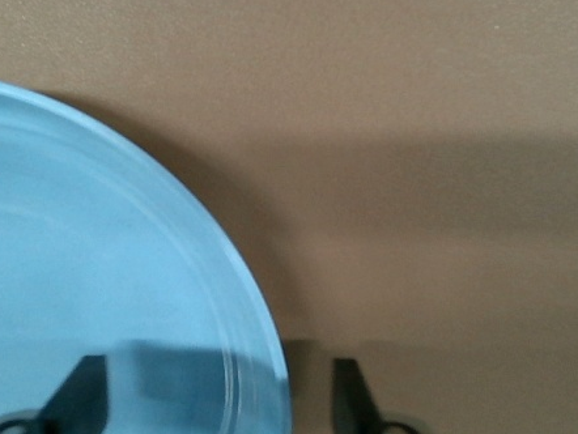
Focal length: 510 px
the blue dish seen at (7, 300) camera distance ... 16.1 centimeters
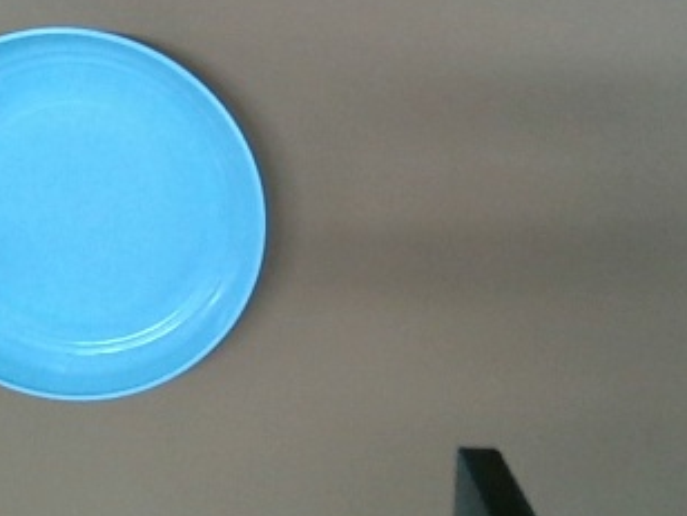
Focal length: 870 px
the sky blue plate seen at (70, 211) camera distance ... 44.9 centimeters
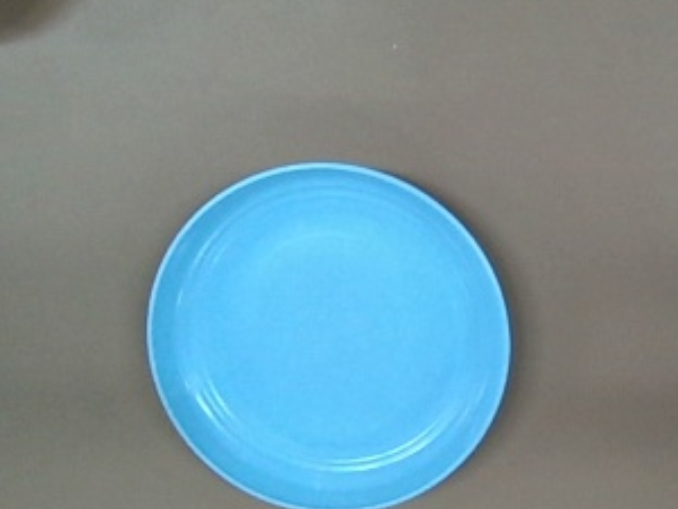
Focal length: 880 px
point (1, 449) camera distance ... 55.7 centimeters
